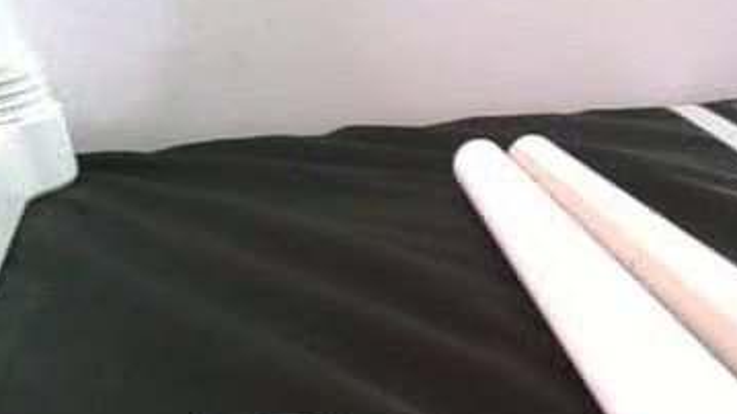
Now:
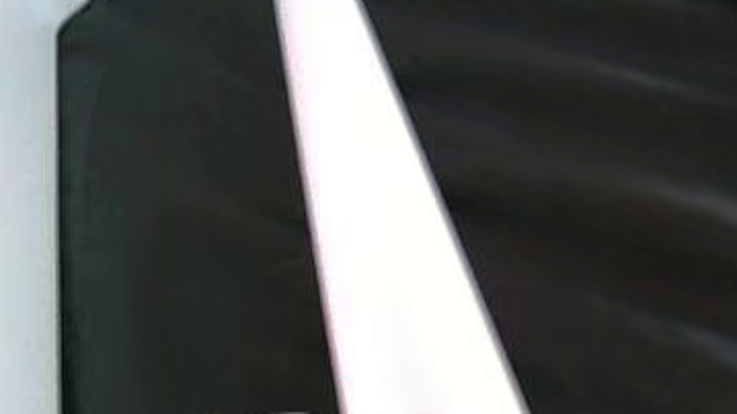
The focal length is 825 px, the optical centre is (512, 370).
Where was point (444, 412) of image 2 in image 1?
out of view
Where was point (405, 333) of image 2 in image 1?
out of view
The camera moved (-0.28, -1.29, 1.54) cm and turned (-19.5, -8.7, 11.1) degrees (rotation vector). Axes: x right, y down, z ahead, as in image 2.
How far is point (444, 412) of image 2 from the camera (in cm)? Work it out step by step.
In image 1: out of view, so can't triangulate
Estimated depth ≈ 16.0 cm
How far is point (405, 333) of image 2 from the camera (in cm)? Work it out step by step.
In image 1: out of view, so can't triangulate
Estimated depth ≈ 17.3 cm
